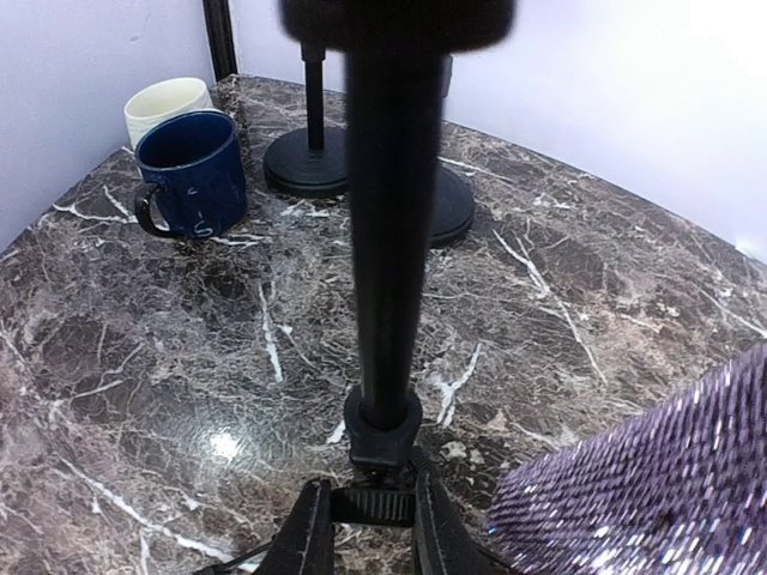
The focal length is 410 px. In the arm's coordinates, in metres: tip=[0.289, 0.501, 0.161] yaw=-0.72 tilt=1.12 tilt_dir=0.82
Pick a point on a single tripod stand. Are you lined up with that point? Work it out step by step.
Single tripod stand: pixel (387, 241)
Spot straight below the gripper: (358, 536)
Error right in the picture ≈ -0.003 m
Error up in the picture ≈ 0.015 m
Picture right, in the arm's axes = (cos(yaw), sin(yaw)) = (cos(-0.72), sin(-0.72)) = (0.752, -0.659)
Picture up, in the arm's axes = (-sin(yaw), cos(yaw)) = (0.659, 0.752)
Move = error right × picture right + error up × picture up = -0.003 × (0.752, -0.659) + 0.015 × (0.659, 0.752) = (0.008, 0.013) m
Goal = tip + move = (0.289, 0.501) + (0.008, 0.013) = (0.297, 0.514) m
Distance to move = √(0.008² + 0.013²) = 0.015 m
Lined up (within 0.02 m)? 0.015 < 0.02, so yes
